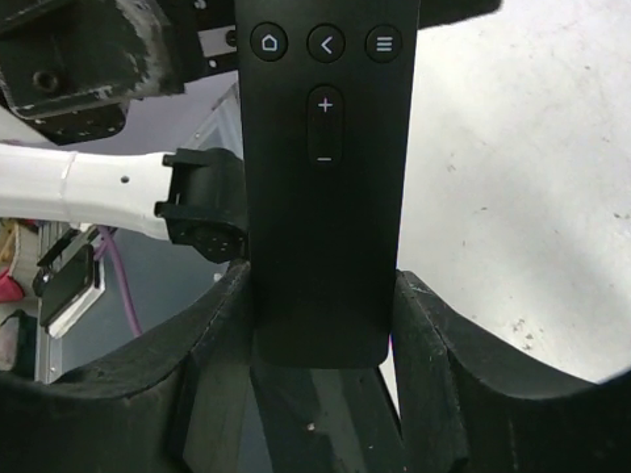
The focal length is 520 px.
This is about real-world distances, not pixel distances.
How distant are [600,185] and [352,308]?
0.964 feet

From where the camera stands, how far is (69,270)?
2.845 ft

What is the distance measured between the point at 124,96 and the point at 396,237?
69mm

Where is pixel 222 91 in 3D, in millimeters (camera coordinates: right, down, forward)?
(-134, -212, 750)

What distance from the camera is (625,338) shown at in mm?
316

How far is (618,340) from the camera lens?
31.8 centimetres

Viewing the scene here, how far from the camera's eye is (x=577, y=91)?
0.387 m

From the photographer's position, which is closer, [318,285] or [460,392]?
[460,392]

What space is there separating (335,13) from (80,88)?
62 mm

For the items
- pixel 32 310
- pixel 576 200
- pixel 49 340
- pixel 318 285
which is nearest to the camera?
pixel 318 285

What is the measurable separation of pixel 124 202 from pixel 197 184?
6.2 cm

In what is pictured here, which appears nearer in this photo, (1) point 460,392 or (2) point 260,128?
(1) point 460,392

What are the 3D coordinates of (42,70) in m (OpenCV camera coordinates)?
(-0.066, -0.040, 0.124)

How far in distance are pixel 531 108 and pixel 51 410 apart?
43.2 cm

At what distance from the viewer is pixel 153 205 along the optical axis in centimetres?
43.5

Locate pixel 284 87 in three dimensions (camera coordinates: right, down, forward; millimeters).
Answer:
(-6, -31, 108)

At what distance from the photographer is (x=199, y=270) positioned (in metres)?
0.645

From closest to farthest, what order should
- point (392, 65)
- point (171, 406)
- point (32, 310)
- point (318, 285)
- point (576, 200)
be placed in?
point (171, 406)
point (392, 65)
point (318, 285)
point (576, 200)
point (32, 310)

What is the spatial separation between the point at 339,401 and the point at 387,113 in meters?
0.374

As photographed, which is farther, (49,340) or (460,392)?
(49,340)

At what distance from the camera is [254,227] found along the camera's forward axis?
126mm

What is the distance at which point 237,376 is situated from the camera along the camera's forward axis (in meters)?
0.124

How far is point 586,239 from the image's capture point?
0.350m
